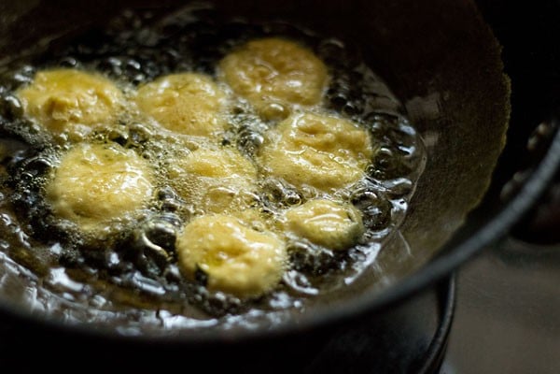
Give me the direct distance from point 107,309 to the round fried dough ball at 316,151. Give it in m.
0.118 metres
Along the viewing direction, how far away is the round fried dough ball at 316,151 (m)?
0.471 metres
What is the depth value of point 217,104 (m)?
0.495 metres
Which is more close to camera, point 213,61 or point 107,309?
point 107,309
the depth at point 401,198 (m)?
0.461 metres
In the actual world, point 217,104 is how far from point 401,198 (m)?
0.100 metres
